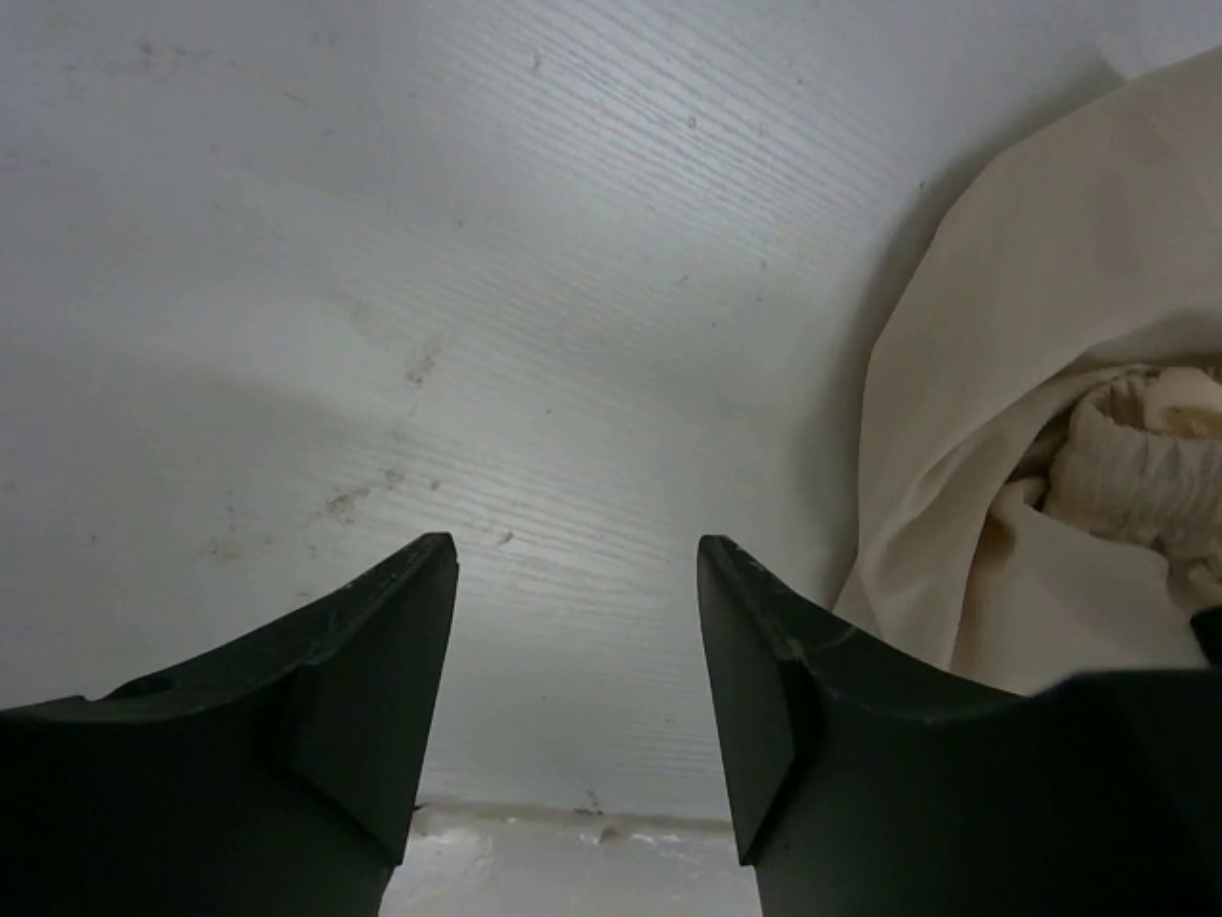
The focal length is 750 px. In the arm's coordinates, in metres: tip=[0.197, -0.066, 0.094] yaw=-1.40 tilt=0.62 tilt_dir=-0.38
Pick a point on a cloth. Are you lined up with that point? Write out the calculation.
Cloth: pixel (1072, 276)
Where the gripper would land if it went straight down: (491, 420)
Gap right in the image ≈ 0.173 m
Gap up in the image ≈ 0.041 m
Image right, in the arm's axes = (cos(yaw), sin(yaw)) = (cos(-1.40), sin(-1.40)) = (0.170, -0.985)
Image up, in the arm's axes = (-sin(yaw), cos(yaw)) = (0.985, 0.170)
Move = gap right · image right + gap up · image up = 0.173 · (0.170, -0.985) + 0.041 · (0.985, 0.170) = (0.070, -0.163) m
New position = tip + move = (0.197, -0.066) + (0.070, -0.163) = (0.267, -0.229) m
Distance to move = √(0.070² + (-0.163)²) = 0.177 m
Lined up (within 0.02 m)? 0.177 ≥ 0.02, so no
